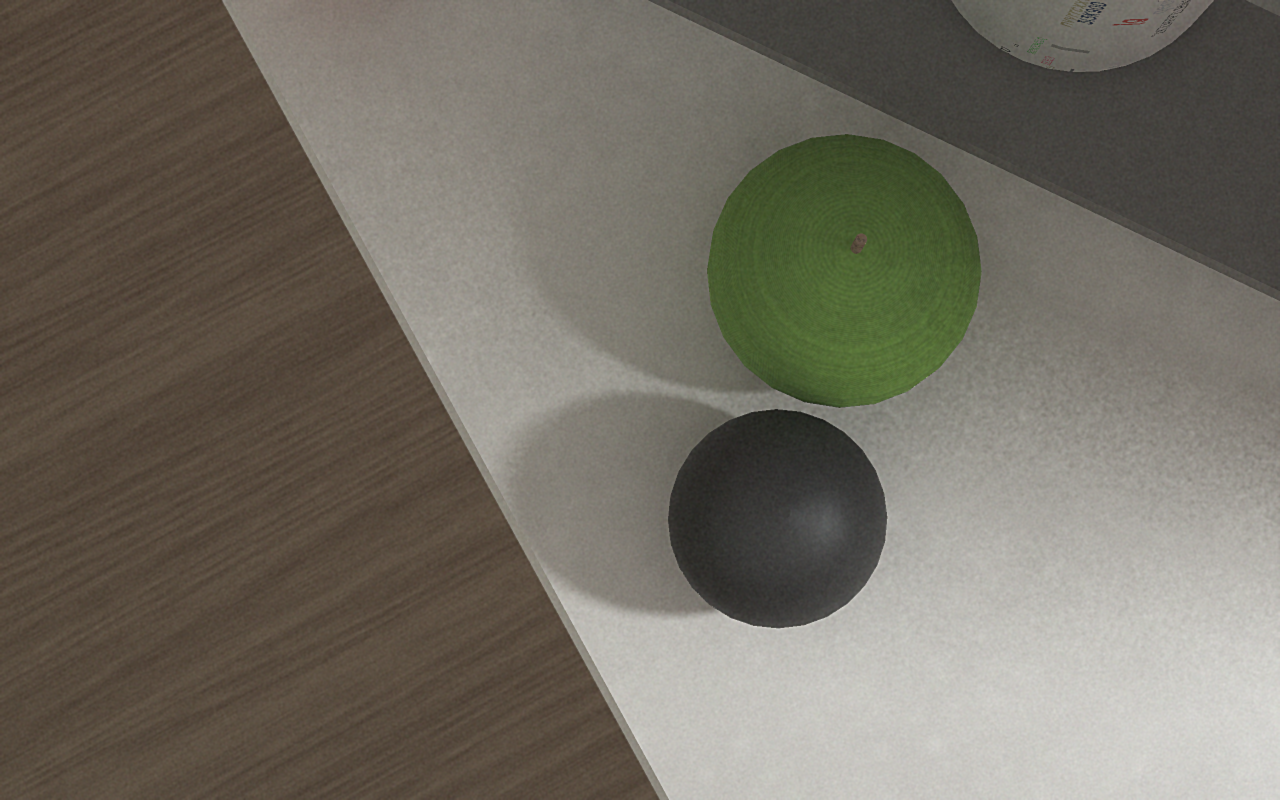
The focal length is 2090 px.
Q: Could you tell me whether the ball would fit into a gap 10cm wide?
[1] Yes [2] No
A: 1
Q: What's the distance from my viewpoint to the ball?
[1] 97.9cm [2] 21.0cm [3] 45.3cm
A: 3
